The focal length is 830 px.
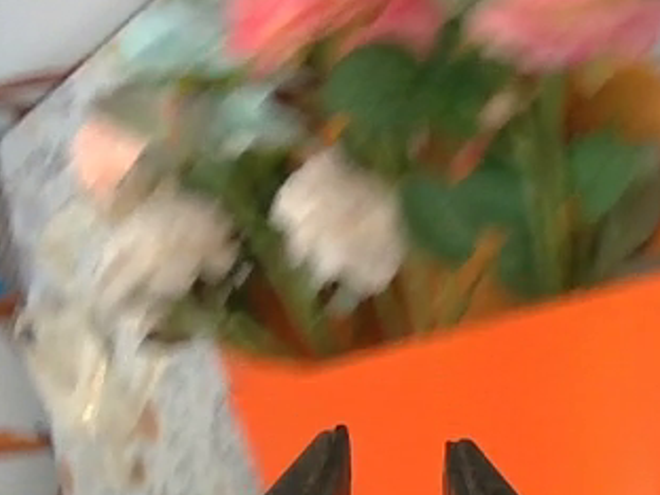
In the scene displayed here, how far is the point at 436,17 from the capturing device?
0.967 feet

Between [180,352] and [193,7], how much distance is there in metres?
0.263

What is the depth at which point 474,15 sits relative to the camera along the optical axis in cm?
26.3

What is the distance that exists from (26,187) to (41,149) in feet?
0.188

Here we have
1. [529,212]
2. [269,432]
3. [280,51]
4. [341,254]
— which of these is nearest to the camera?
[529,212]

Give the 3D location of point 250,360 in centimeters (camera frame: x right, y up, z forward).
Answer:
(-3.9, -5.6, 41.2)

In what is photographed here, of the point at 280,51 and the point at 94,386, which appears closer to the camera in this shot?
the point at 280,51

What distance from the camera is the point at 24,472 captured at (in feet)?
2.849

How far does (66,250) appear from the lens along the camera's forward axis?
2.397ft

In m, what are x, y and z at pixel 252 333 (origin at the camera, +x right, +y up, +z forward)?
(-0.038, -0.043, 0.419)

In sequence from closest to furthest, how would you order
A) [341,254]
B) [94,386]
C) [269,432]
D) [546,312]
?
1. [546,312]
2. [341,254]
3. [269,432]
4. [94,386]

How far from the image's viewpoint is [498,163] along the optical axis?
0.314 m

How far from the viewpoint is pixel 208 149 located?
42.2cm

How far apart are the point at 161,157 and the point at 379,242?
0.439ft

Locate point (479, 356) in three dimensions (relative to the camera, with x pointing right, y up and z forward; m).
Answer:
(0.057, -0.042, 0.312)

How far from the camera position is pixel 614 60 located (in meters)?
0.283

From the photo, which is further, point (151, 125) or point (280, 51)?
point (151, 125)

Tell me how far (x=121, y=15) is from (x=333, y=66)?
35.4 centimetres

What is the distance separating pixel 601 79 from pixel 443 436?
150mm

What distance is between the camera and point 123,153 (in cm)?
48.7

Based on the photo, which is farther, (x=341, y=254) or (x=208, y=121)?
(x=208, y=121)

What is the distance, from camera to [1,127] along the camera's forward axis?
867mm

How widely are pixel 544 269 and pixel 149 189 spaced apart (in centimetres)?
22.3
